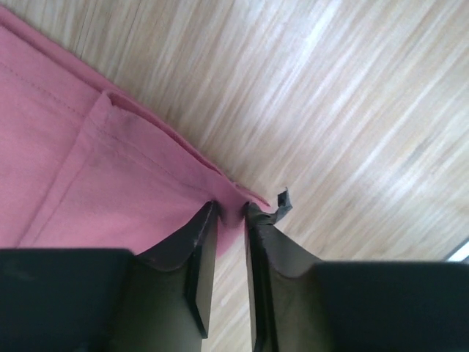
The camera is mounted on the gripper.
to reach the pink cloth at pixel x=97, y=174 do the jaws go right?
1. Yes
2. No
2
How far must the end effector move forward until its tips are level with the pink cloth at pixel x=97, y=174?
0.4 in
